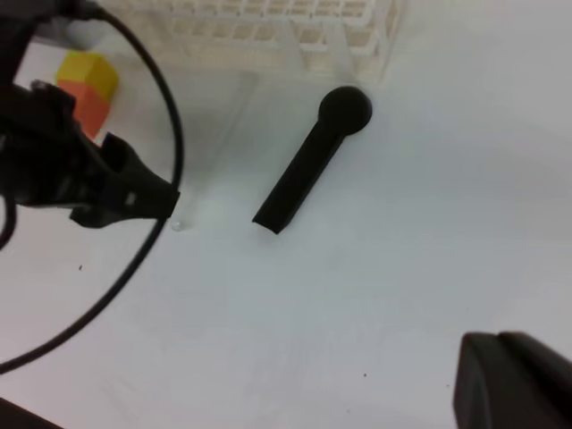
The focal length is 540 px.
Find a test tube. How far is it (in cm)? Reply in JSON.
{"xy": [219, 152], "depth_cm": 46.4}
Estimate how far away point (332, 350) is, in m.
0.379
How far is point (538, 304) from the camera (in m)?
0.359
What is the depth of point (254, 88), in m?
0.476
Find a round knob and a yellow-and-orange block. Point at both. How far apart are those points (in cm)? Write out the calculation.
Round knob: at (345, 111), depth: about 43.7 cm
Yellow-and-orange block: at (88, 85), depth: about 46.2 cm
Gap across the image: about 21.5 cm
Depth gap = 46.2 - 43.7 = 2.5 cm
Total distance = sqrt(gap across the image^2 + depth gap^2) = sqrt(21.5^2 + 2.5^2) = 21.6 cm
